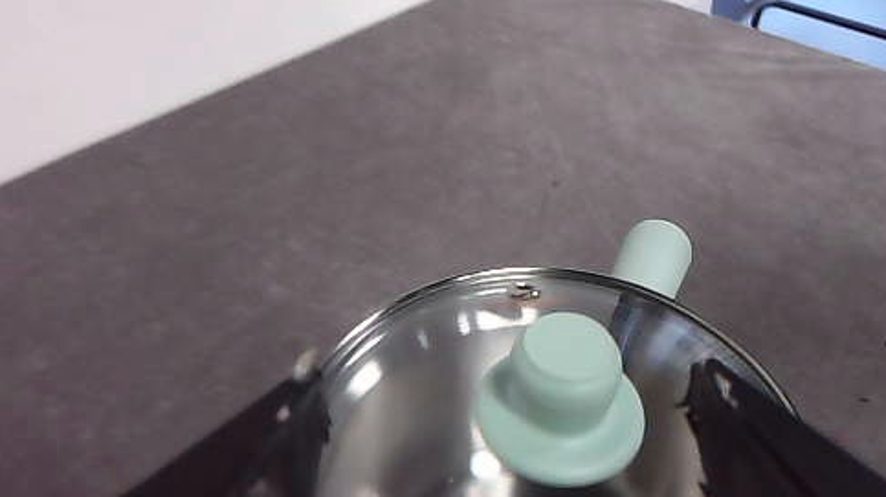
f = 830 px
Question: Quick one: fingertip distance to the mint knob located at x=556, y=395?
Answer: ~9.6 centimeters

